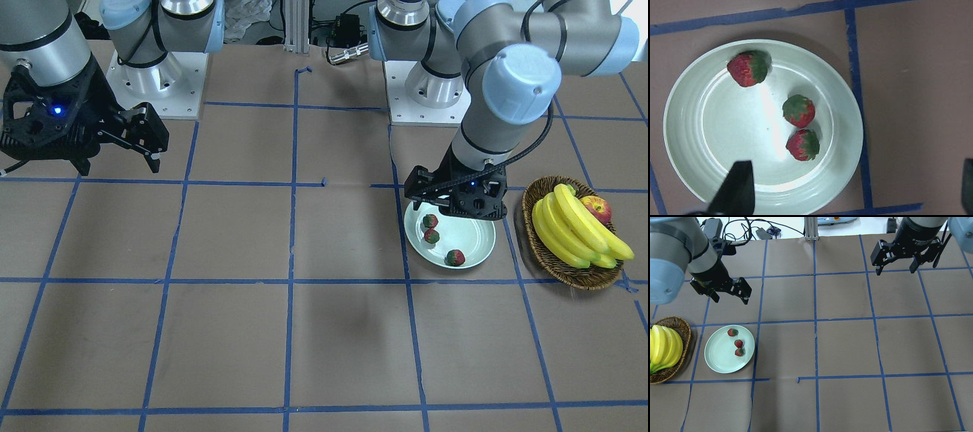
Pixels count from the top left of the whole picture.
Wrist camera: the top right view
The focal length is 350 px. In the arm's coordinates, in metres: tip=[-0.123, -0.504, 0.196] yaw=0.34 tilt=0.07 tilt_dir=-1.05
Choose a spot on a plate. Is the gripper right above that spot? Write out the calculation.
Plate: pixel (722, 129)
Going straight down, the gripper lands at: (845, 68)
Offset right in the image ≈ -0.129 m
Offset up in the image ≈ -0.061 m
Image right, in the arm's axes = (cos(yaw), sin(yaw)) = (cos(0.34), sin(0.34)) = (0.943, 0.333)
Image up, in the arm's axes = (-sin(yaw), cos(yaw)) = (-0.333, 0.943)
Move = offset right × image right + offset up × image up = -0.129 × (0.943, 0.333) + (-0.061) × (-0.333, 0.943) = (-0.101, -0.100) m
New position = tip + move = (-0.123, -0.504) + (-0.101, -0.100) = (-0.224, -0.604) m
Distance to move = √((-0.101)² + (-0.100)²) = 0.142 m
Lined up (within 0.02 m)? 0.142 ≥ 0.02, so no
